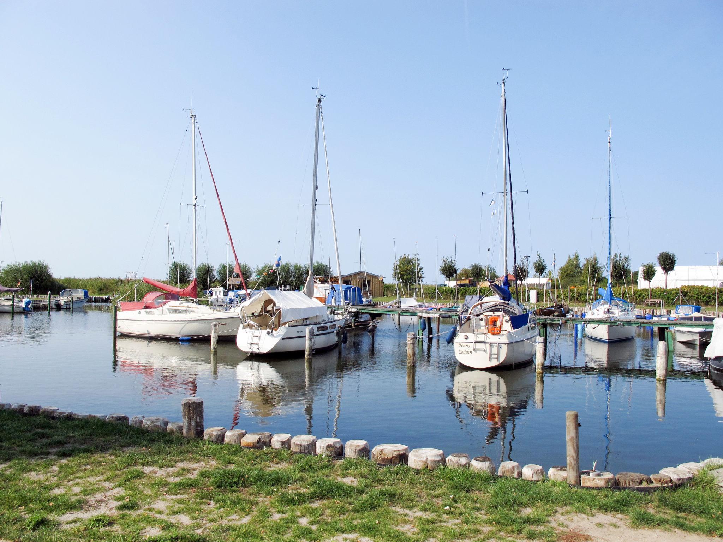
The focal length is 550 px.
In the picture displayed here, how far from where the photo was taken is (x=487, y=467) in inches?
324

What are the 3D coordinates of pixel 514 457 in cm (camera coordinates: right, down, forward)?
(334, 409, 1205)

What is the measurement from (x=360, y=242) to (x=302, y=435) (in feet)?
190

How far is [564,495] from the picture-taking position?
7.41m

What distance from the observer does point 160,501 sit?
7.06 meters

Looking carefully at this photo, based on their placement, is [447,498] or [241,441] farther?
[241,441]

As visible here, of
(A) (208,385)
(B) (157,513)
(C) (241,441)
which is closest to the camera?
(B) (157,513)

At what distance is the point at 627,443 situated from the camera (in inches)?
535

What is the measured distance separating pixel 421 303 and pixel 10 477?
51014 millimetres

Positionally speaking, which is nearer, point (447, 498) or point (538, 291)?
point (447, 498)

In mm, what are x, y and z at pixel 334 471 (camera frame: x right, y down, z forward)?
(-412, 3029, 8305)

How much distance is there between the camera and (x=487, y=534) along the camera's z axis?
20.6 feet

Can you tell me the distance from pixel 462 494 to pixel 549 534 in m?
1.42

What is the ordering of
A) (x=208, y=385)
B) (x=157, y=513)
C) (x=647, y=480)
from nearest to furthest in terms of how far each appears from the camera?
(x=157, y=513) < (x=647, y=480) < (x=208, y=385)

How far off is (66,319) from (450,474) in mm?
57574

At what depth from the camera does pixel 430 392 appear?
814 inches

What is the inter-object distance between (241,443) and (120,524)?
133 inches

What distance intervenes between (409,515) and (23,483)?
205 inches

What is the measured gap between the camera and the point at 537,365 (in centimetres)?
2406

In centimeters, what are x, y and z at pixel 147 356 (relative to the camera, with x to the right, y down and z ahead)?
(-1143, 458, 2947)

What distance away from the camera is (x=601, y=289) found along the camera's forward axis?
146 ft

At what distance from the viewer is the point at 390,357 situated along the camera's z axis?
30516mm

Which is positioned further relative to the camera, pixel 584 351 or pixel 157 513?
pixel 584 351
